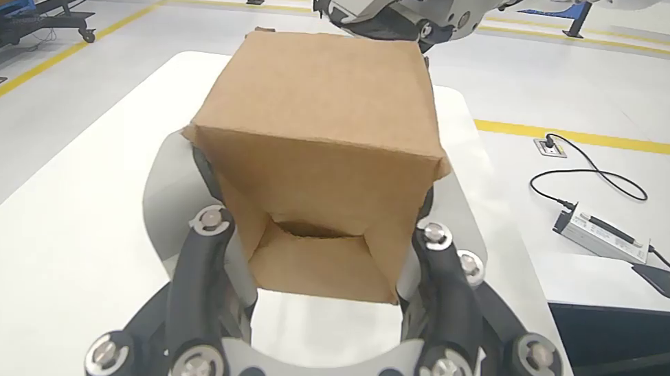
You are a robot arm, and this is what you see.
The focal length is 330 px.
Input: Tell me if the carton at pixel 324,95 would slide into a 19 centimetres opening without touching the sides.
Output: yes
